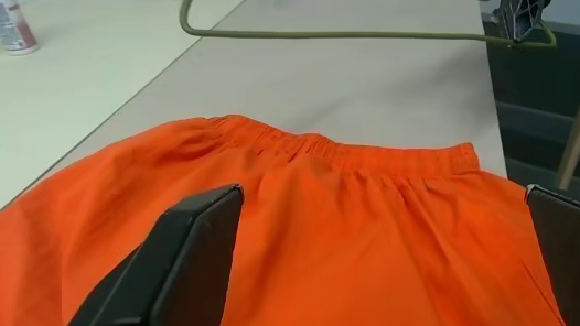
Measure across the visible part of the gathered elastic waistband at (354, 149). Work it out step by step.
Real size ≈ 20.4 cm
Opposite edges: (222, 134), (477, 164)
Size in pixels = √((477 − 222)² + (164 − 134)²) = 257 px
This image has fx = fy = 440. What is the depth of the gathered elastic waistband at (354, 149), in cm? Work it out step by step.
Distance = focal length × real size ÷ size in pixels = 440 × 20.4 ÷ 257 = 34.9 cm
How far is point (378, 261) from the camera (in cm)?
24.8
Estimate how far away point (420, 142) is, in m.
0.378
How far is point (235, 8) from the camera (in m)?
0.692
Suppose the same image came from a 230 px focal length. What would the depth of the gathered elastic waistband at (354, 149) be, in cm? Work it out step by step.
Distance = focal length × real size ÷ size in pixels = 230 × 20.4 ÷ 257 = 18.3 cm
